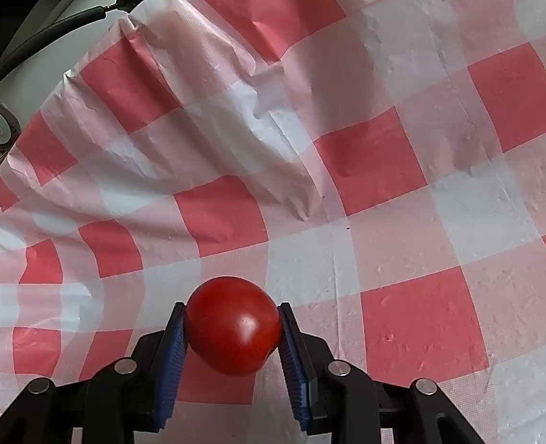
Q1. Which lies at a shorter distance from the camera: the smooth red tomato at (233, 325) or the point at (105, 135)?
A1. smooth red tomato at (233, 325)

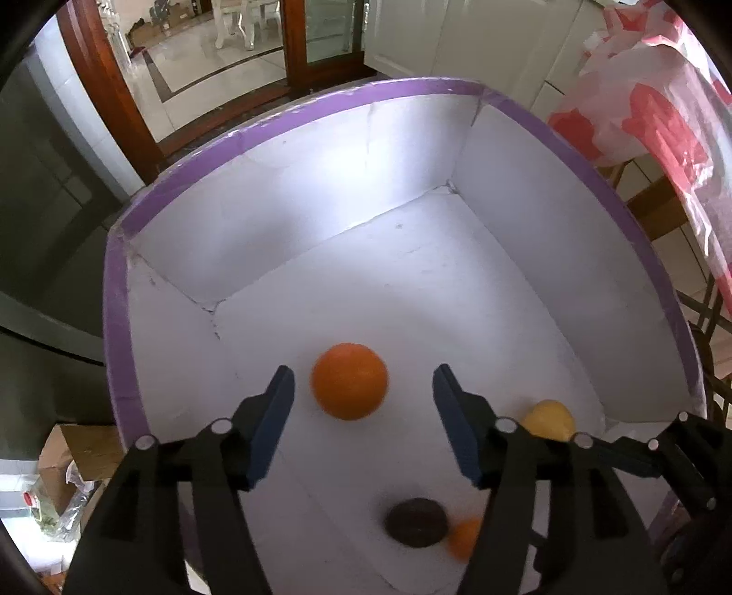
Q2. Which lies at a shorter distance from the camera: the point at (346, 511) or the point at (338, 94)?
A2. point at (338, 94)

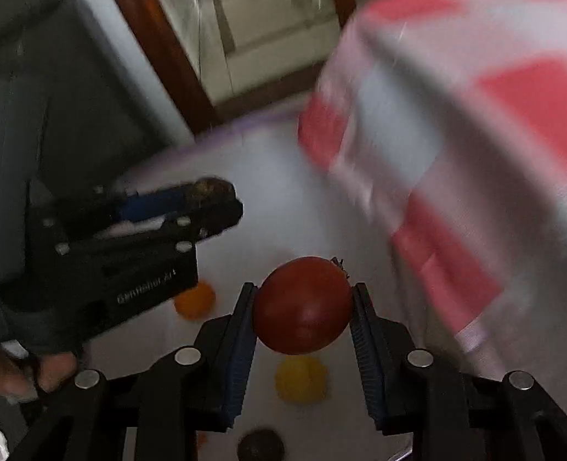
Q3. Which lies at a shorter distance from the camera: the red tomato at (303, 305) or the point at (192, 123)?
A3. red tomato at (303, 305)

